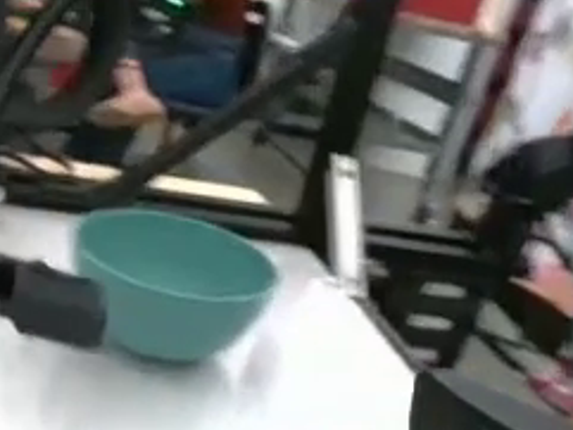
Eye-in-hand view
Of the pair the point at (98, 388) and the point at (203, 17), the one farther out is the point at (203, 17).
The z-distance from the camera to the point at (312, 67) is 0.78 m.
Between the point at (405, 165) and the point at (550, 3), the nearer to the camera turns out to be the point at (550, 3).
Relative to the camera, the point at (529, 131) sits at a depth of 3.19 m.
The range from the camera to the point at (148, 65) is 2.34 m.
